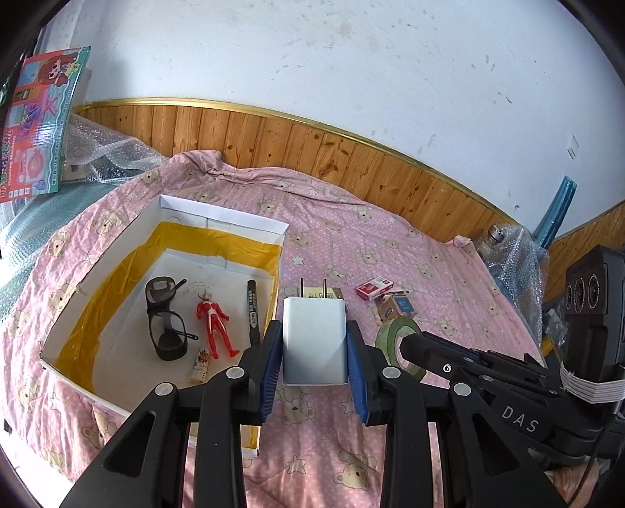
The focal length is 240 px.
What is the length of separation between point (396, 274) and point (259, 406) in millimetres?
543

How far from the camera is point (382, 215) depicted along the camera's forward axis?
0.702m

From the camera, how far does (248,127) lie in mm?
584

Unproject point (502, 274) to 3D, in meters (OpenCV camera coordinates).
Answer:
(0.774, 0.037, 0.753)

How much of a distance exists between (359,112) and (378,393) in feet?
2.230

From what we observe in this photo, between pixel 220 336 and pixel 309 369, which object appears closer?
pixel 309 369

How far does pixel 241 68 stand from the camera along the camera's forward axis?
1.536 feet

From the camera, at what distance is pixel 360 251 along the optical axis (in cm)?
58.9

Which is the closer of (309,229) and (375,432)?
(375,432)

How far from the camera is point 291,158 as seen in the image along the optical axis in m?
0.647

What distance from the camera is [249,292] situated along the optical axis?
0.381 metres

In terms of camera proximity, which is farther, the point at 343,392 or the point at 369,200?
the point at 369,200

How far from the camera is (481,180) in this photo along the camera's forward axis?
650 millimetres

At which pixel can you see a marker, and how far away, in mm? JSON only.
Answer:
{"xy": [252, 309], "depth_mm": 357}

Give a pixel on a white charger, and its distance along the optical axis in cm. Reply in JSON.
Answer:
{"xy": [314, 340], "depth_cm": 10.7}

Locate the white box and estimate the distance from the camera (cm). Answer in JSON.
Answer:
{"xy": [218, 225], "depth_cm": 35.6}

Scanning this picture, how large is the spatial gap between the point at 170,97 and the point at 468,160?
0.961 m

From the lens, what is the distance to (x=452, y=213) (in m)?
0.736

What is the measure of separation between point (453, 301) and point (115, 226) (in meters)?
0.823

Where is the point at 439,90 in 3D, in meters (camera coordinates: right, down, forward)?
(0.364, -0.500, 0.480)
